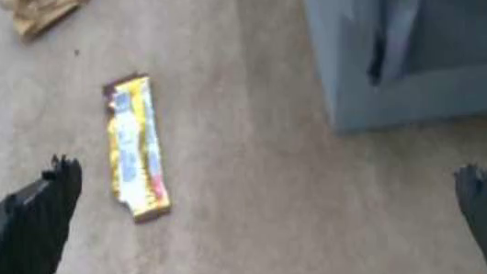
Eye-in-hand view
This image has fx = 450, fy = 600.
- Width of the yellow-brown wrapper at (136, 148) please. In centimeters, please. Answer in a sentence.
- Width-wise, the yellow-brown wrapper at (136, 148) comes in at 7.8 cm.
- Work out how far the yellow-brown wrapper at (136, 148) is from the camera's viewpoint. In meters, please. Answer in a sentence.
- The depth of the yellow-brown wrapper at (136, 148) is 0.674 m.
